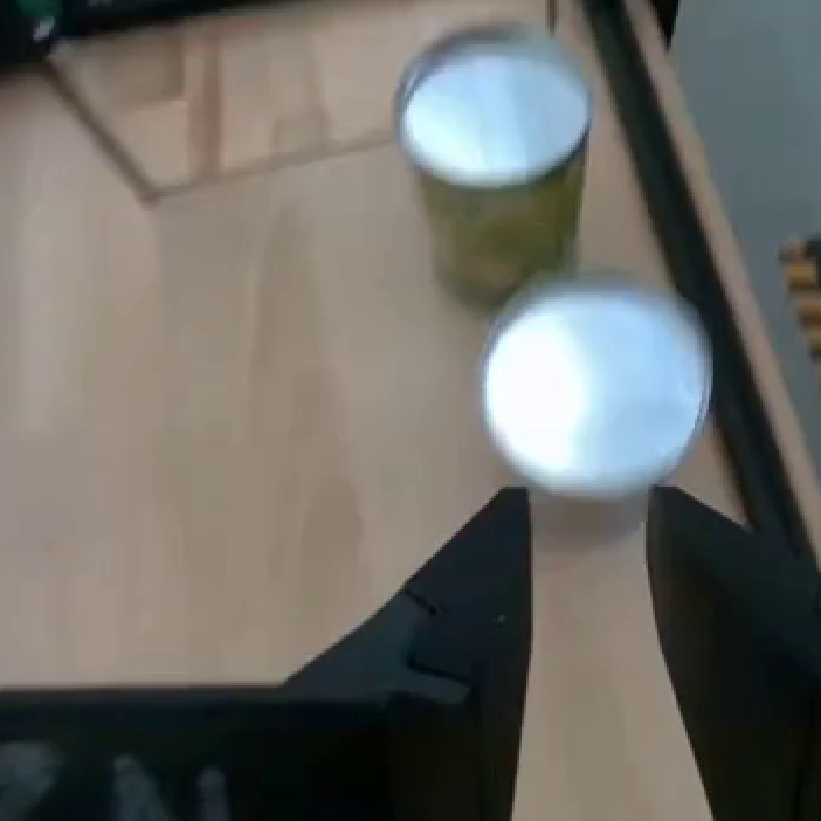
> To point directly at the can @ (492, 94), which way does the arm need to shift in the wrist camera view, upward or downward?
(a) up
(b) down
(a) up
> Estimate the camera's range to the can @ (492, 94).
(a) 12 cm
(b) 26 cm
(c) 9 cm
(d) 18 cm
(b) 26 cm
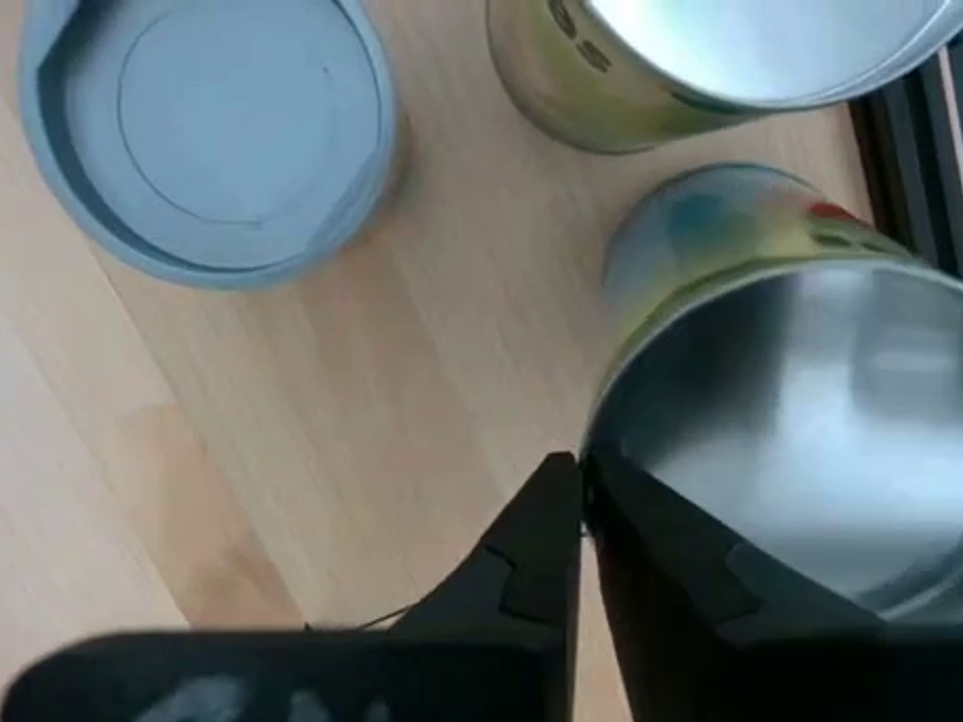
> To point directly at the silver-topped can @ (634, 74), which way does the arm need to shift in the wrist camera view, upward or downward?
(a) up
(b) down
(a) up
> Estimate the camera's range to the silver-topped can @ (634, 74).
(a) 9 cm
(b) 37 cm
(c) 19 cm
(a) 9 cm
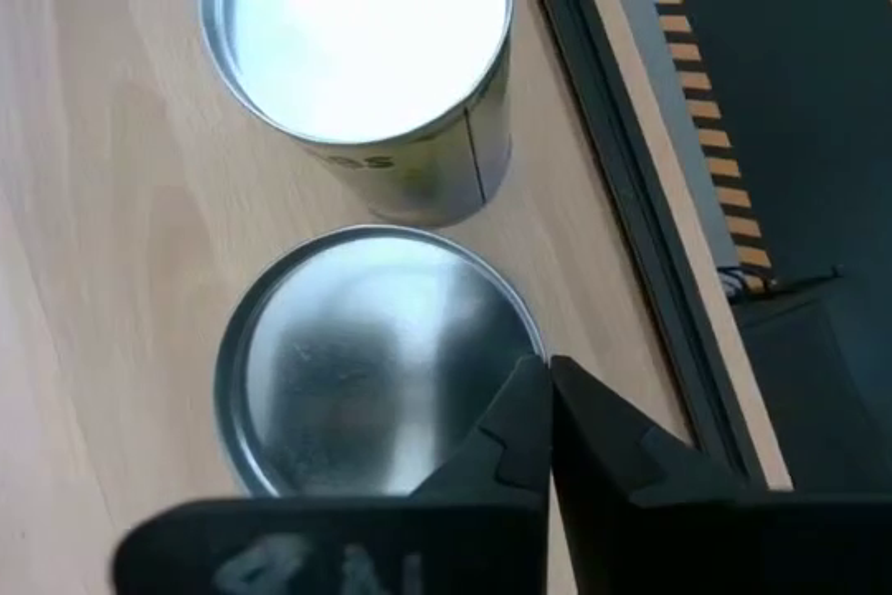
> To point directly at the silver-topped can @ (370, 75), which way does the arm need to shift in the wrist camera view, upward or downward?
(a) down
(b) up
(b) up
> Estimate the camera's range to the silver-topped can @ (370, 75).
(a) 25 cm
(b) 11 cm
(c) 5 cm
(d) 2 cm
(b) 11 cm
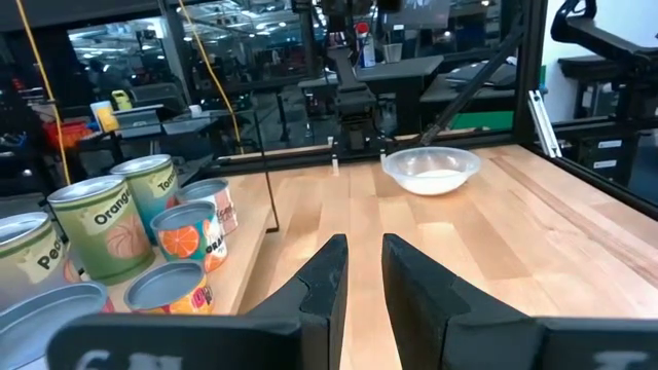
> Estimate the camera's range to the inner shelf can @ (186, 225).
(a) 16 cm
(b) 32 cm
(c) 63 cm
(b) 32 cm
